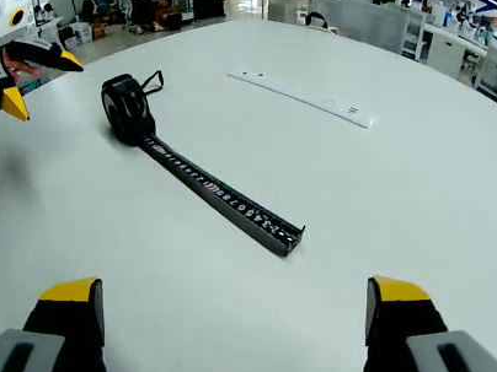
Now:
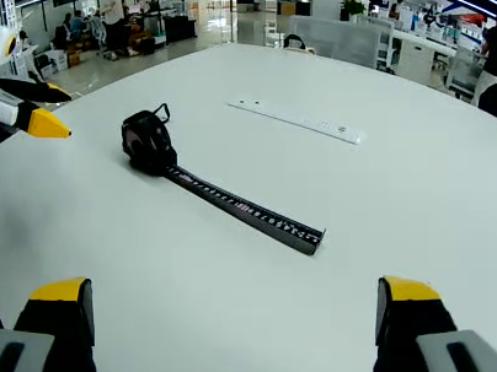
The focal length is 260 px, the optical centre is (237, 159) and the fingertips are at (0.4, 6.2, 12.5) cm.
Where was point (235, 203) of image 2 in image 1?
[205, 181]
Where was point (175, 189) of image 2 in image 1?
[148, 162]
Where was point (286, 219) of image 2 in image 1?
[259, 207]
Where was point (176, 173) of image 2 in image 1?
[151, 144]
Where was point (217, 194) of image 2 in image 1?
[187, 170]
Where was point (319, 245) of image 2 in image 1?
[294, 246]
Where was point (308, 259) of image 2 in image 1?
[279, 260]
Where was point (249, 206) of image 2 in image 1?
[219, 187]
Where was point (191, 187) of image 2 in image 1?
[162, 159]
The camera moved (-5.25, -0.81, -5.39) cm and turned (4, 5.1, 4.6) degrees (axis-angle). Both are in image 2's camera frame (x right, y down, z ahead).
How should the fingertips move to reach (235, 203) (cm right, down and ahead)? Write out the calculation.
Same point in image 1: (205, 181)
Lens distortion: small
Without the rotation = (205, 181) rotated by (-4, -5.1, -4.6) degrees = (183, 203)
Disparity in x = 183 - 235 = -52 px
Pixels from centre = 183 - 237 = -54 px
Depth = (focal length * move right - pixels from centre * move ahead) / disparity = (260 * (-5.25) - (-54) * (-5.39)) / (-52) = (-1365 - 291.06) / (-52) = -1656.06 / (-52) = 31.8 cm
Right of the camera = (x - centre x) * depth / focal length = (235 - 237) * 31.8 / 260 = -0.2 cm
Down from the camera = (y - centre y) * depth / focal length = (203 - 159) * 31.8 / 260 = 5.4 cm
From the fingertips = (right, down, depth) - fingertips = (-0.2, 5.4, 31.8) - (0.4, 6.2, 12.5) = (-0.6, -0.8, 19.3) cm
Between the fingers? no
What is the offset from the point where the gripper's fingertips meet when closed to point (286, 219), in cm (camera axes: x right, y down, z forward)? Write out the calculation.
Same point in image 1: (259, 207)
Lens distortion: small
Without the rotation = (259, 207) rotated by (-4, -5.1, -4.6) degrees = (241, 225)
Disparity in x = 241 - 286 = -45 px
Pixels from centre = 241 - 237 = 4 px
Depth = (focal length * move right - pixels from centre * move ahead) / disparity = (260 * (-5.25) - 4 * (-5.39)) / (-45) = (-1365 - (-21.56)) / (-45) = -1343.44 / (-45) = 29.9 cm
Right of the camera = (x - centre x) * depth / focal length = (286 - 237) * 29.9 / 260 = 5.6 cm
Down from the camera = (y - centre y) * depth / focal length = (219 - 159) * 29.9 / 260 = 6.9 cm
From the fingertips = (right, down, depth) - fingertips = (5.6, 6.9, 29.9) - (0.4, 6.2, 12.5) = (5.2, 0.7, 17.4) cm
Between the fingers? no
